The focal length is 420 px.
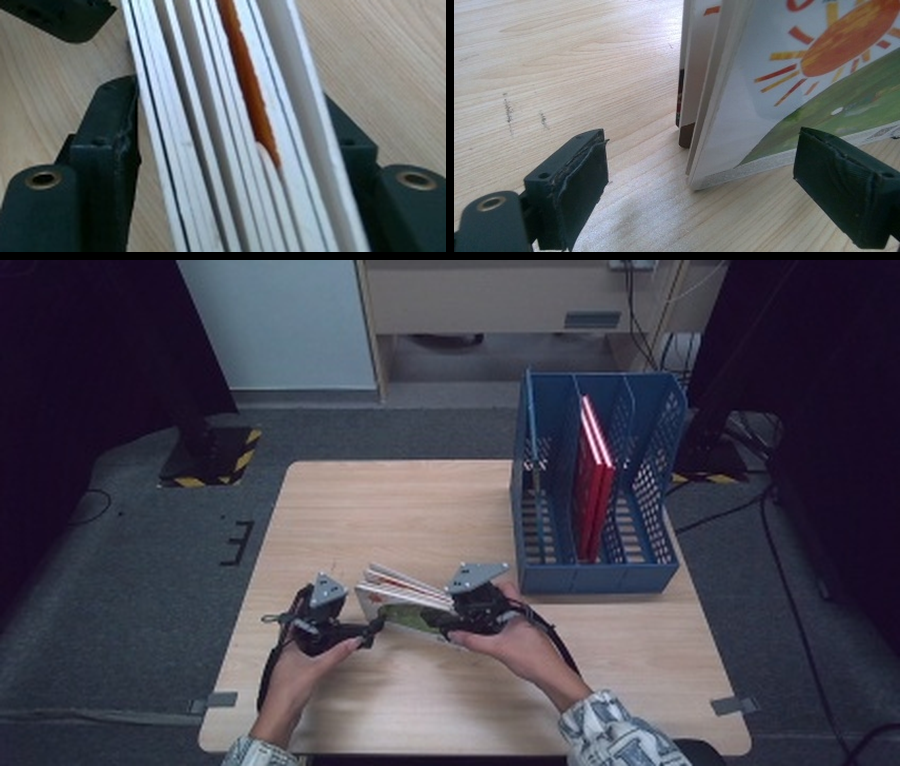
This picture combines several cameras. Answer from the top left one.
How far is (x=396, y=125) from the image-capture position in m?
0.213

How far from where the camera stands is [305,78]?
0.250 feet

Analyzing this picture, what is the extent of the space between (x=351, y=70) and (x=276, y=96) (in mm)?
164

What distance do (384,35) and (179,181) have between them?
0.204 metres

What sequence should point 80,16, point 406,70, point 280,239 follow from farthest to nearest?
point 406,70 → point 80,16 → point 280,239

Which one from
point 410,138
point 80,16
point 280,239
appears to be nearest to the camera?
point 280,239

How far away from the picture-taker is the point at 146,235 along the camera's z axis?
0.177m

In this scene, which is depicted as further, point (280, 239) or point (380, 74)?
point (380, 74)

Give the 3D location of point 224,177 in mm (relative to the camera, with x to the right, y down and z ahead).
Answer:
(0, 9, 74)

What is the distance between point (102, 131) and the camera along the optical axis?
75 mm

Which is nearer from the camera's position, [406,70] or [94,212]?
[94,212]

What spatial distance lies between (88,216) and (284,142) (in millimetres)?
36

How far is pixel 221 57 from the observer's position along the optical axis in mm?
77

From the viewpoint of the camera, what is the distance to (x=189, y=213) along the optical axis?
7.0 cm

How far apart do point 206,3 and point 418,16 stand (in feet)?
0.681

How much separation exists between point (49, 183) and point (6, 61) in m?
0.183

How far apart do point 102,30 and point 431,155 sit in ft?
0.586

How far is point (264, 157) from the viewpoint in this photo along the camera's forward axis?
73 mm

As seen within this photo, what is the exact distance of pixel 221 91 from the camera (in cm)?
7.5

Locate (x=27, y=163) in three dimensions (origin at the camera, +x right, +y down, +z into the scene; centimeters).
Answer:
(-9.1, 1.8, 18.9)

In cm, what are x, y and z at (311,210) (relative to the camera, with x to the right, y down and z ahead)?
(1.3, 1.3, 6.9)

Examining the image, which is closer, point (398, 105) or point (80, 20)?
point (80, 20)

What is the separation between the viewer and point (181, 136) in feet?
0.244
